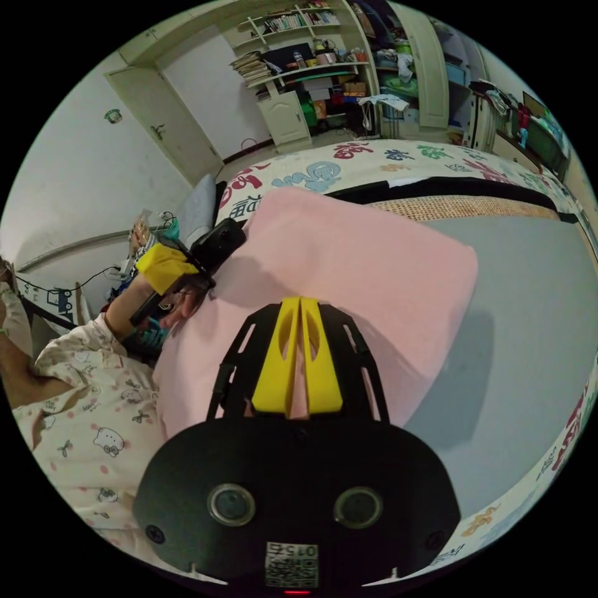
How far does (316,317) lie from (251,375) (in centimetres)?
5.0

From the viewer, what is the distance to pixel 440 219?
0.253 meters

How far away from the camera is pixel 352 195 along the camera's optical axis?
1.103ft

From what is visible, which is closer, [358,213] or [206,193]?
[358,213]

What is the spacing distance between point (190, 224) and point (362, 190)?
0.793 m

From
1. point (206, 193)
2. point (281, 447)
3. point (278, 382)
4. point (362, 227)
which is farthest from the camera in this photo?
point (206, 193)

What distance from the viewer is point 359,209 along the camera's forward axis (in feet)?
0.643

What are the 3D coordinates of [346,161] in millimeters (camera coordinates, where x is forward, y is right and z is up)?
(435, 148, 446)

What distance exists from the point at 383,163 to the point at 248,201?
423 mm

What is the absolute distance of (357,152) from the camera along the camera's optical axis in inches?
17.19

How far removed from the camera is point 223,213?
1.612 feet

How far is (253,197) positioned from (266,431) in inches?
22.87

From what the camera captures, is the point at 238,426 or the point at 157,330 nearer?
the point at 238,426

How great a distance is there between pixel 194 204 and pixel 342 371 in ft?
3.446

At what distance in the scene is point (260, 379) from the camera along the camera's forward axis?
0.224 ft

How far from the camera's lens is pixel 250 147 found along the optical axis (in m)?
2.247

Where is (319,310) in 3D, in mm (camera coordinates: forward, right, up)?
(108, 13, -5)

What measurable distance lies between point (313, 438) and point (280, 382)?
0.028 m

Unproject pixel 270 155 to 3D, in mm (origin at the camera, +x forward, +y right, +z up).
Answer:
(2007, -414, 2140)

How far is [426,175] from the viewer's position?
0.966 feet

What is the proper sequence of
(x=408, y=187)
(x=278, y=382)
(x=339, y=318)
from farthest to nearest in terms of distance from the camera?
1. (x=408, y=187)
2. (x=339, y=318)
3. (x=278, y=382)

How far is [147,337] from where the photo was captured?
0.890 metres
